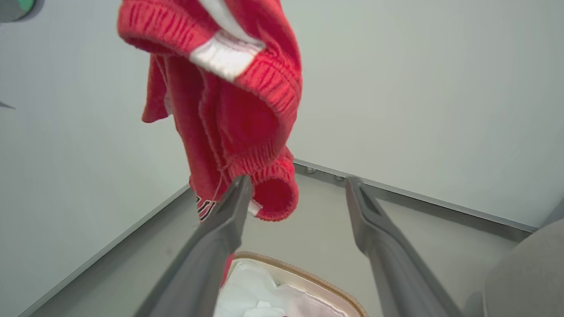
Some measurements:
| the spot at pixel (425, 65) depth value | 49.9 centimeters. |
| the spot at pixel (443, 264) depth (from camera) | 55.9 centimeters. |
| the spot at pixel (136, 274) to the spot at pixel (425, 65) straight line | 81.9 centimeters. |
| the spot at pixel (490, 305) range from camera | 36.1 centimeters. |
| distance camera to the spot at pixel (369, 1) | 48.8 centimeters. |
| viewer distance to the spot at pixel (394, 255) | 6.7 centimeters. |
